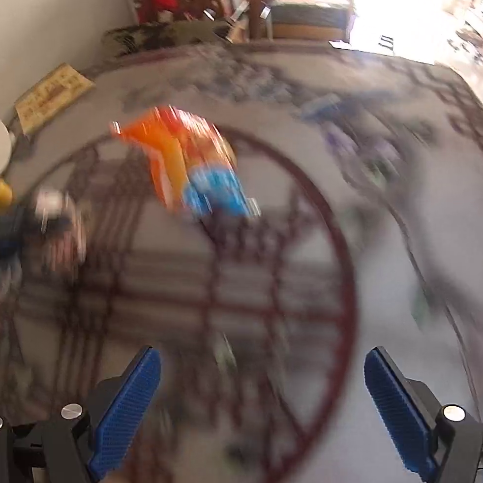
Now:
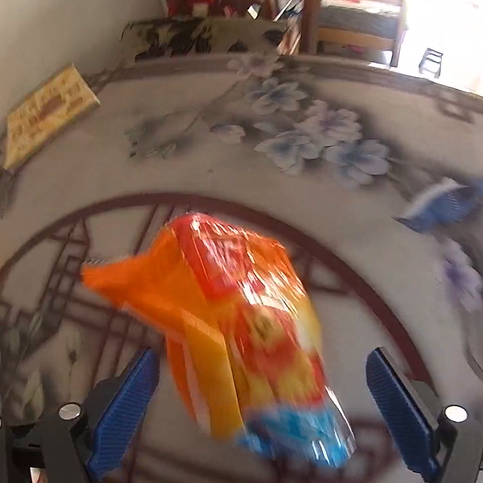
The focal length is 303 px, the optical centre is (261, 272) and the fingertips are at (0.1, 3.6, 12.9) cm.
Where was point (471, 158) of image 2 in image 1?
[357, 84]
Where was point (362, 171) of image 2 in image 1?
[272, 98]
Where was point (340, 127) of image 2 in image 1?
[260, 77]
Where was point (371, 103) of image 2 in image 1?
[284, 62]
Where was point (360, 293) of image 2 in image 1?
[266, 152]
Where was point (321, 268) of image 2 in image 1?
[241, 141]
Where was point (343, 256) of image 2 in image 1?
[256, 136]
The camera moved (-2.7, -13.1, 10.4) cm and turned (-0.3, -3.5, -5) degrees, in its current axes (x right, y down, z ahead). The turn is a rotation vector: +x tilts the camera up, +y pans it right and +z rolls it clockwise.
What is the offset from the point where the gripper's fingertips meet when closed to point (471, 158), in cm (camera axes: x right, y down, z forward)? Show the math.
Same point in image 1: (357, 84)
Lens distortion: too large to triangulate
Estimated depth ≈ 21.4 cm
Right of the camera ≈ 19.3 cm
Down from the camera ≈ -10.5 cm
From the fingertips = (right, down, depth) - fingertips = (19.3, -10.5, 21.4) - (0.1, 3.6, 12.9) = (19.2, -14.1, 8.5) cm
Between the fingers? no
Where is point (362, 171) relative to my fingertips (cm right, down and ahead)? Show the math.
Same point in image 1: (272, 98)
Lens distortion: too large to triangulate
Estimated depth ≈ 21.3 cm
Right of the camera ≈ 7.7 cm
Down from the camera ≈ -7.6 cm
From the fingertips = (right, down, depth) - fingertips = (7.7, -7.6, 21.3) - (0.1, 3.6, 12.9) = (7.6, -11.2, 8.4) cm
Between the fingers? no
